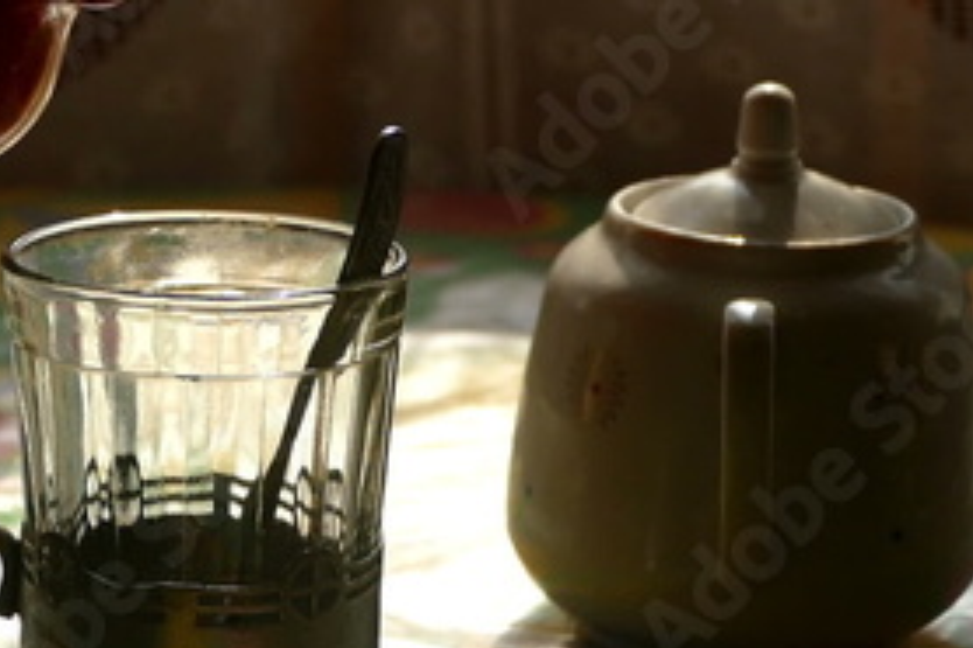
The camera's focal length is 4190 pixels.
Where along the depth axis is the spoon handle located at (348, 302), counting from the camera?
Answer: 74.0 centimeters
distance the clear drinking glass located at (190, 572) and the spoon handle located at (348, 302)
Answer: 5.7 centimeters
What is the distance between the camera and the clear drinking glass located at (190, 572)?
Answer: 75.2 centimeters
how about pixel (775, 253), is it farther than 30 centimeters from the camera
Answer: Yes
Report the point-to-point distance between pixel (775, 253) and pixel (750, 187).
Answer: 2.0 centimeters
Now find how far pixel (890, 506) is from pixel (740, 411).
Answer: 3.7 centimeters
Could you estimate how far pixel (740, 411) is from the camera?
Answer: 84.4 centimeters
